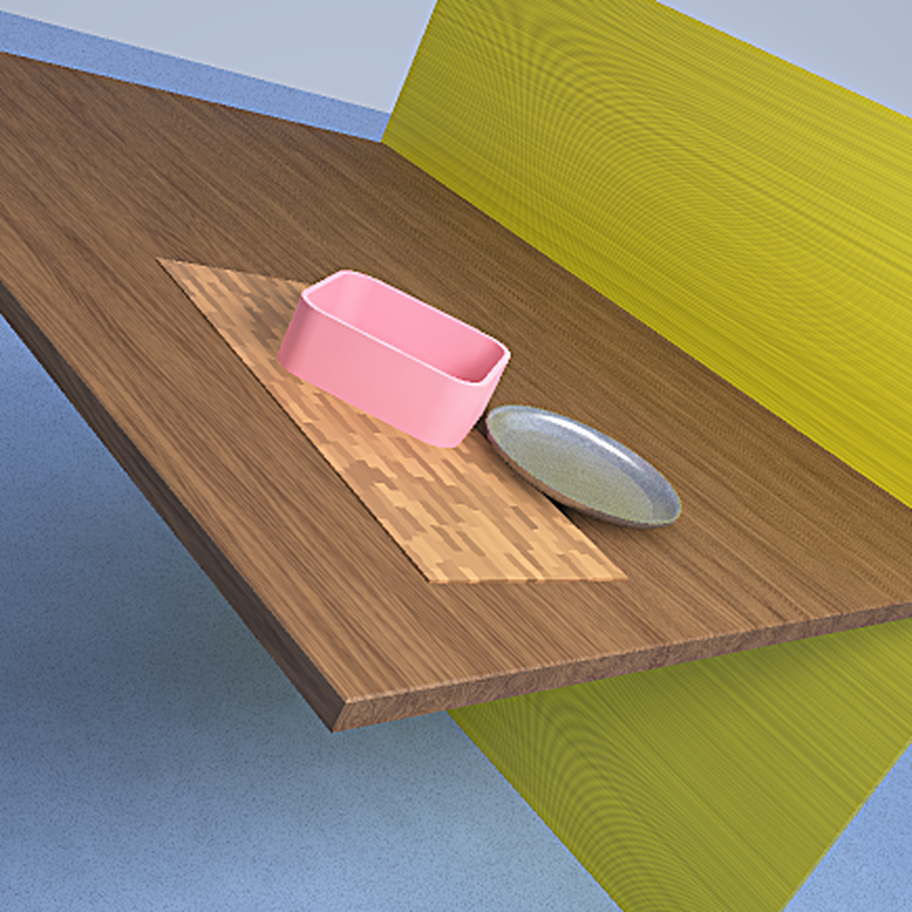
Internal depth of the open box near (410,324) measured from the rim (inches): 2.3
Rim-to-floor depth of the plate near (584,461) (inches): 0.6
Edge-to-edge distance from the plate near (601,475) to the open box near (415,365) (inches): 0.3
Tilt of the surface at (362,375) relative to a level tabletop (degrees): 90
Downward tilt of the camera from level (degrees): 22
